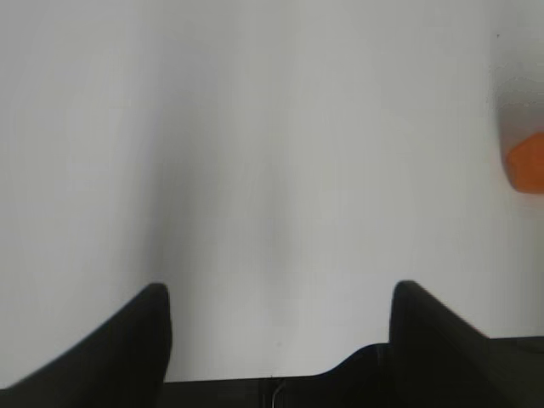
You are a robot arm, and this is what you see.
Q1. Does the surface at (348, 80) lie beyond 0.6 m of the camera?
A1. no

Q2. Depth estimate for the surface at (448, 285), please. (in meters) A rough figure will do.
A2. 0.35 m

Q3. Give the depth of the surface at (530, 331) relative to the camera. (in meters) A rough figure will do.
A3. 0.34 m

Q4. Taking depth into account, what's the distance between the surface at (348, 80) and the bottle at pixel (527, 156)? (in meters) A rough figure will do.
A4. 0.16 m

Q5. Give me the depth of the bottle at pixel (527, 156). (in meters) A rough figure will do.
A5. 0.31 m

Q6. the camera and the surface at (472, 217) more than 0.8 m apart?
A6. no

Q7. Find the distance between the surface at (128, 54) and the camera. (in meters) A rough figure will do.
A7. 0.39 m

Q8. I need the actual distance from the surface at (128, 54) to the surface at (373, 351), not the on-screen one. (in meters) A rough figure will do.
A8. 0.34 m

